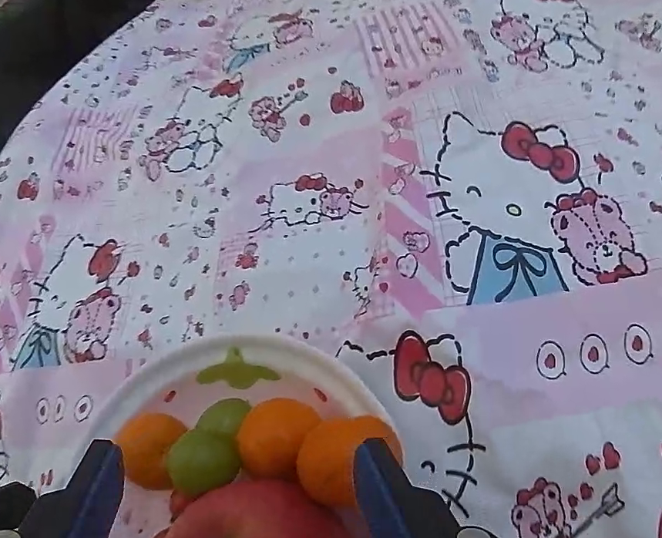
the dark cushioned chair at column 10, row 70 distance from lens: 53.9 centimetres
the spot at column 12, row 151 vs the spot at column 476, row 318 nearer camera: The spot at column 476, row 318
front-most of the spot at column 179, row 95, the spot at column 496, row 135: The spot at column 496, row 135
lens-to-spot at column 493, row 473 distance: 18.5 centimetres
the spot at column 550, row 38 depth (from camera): 31.7 centimetres
